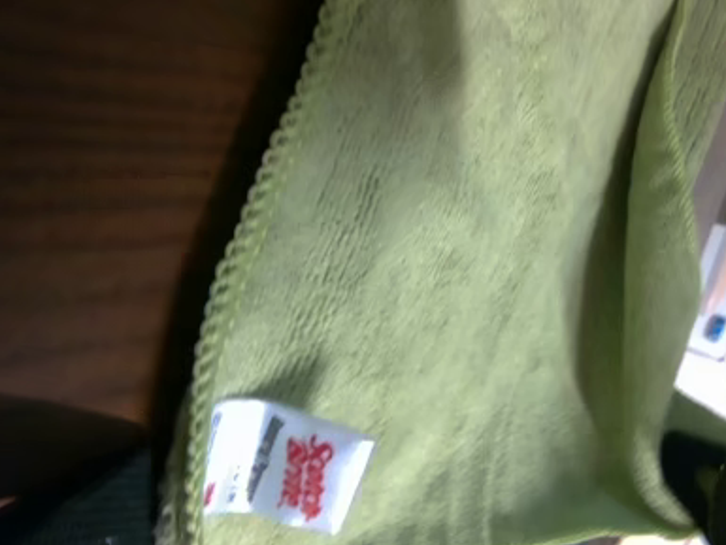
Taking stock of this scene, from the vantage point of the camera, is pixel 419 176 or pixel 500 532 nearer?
pixel 419 176

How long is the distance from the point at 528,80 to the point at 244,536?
0.418 feet

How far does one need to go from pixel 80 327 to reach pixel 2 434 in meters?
0.016

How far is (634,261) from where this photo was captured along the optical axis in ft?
0.775

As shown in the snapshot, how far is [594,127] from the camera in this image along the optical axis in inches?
8.22

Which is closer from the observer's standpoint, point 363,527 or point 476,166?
point 476,166

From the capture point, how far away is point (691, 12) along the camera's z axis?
9.42 inches

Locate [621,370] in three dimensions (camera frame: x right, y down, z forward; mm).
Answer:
(109, 41, 248)

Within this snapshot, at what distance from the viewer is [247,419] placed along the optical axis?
11.0 centimetres

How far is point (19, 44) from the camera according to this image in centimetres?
6.6

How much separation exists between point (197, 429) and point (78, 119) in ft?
0.160

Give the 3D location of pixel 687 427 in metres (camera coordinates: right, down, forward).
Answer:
(0.133, 0.063, 0.239)

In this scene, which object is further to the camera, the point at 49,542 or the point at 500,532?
the point at 500,532

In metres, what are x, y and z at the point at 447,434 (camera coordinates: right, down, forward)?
(0.028, 0.052, 0.196)

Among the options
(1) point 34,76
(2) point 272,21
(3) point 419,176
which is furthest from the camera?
(3) point 419,176

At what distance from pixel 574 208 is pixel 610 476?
0.368 ft

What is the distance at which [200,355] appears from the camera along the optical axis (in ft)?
0.319

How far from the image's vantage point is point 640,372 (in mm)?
235

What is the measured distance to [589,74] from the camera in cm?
18.8

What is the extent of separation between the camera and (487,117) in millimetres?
146

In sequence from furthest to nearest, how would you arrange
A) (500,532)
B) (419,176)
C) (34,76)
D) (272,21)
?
(500,532)
(419,176)
(272,21)
(34,76)

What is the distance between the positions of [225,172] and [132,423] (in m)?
0.041

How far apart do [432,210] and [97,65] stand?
0.270ft
